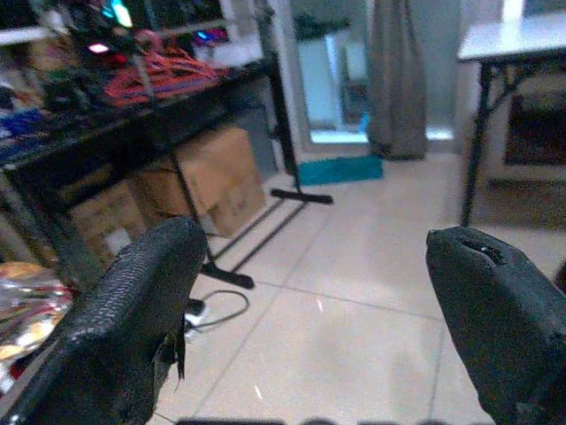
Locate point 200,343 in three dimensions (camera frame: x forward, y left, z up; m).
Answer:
(1.101, 0.261, -0.401)

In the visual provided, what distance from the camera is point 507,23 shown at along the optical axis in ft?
3.69

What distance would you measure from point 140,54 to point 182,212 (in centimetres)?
58.4

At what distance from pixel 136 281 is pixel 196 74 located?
1.14 m

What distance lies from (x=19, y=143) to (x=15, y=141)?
0.164 ft

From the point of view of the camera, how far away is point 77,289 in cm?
97.3

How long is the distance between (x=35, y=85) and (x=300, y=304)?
1.17m

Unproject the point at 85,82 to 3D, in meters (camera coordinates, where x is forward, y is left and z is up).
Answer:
(1.162, 0.649, 0.418)

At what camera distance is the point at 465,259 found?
8.5 cm

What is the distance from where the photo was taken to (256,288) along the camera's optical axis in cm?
126.0

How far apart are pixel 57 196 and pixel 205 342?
58.2cm

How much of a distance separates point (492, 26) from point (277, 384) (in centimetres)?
126.3

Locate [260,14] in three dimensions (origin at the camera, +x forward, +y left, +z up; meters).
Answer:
(1.465, 0.103, 0.805)

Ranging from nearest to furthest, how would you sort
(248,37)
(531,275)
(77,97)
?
1. (531,275)
2. (77,97)
3. (248,37)

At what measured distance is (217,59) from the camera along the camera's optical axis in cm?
141.1

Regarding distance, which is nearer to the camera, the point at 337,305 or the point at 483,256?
the point at 483,256

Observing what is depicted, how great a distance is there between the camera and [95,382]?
0.263 feet

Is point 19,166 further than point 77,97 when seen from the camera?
No

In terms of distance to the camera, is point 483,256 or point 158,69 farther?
point 158,69

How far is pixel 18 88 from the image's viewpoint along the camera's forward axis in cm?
121.6

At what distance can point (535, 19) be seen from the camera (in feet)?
3.63

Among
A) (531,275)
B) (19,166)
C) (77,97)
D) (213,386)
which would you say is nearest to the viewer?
(531,275)

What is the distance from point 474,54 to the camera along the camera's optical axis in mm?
874
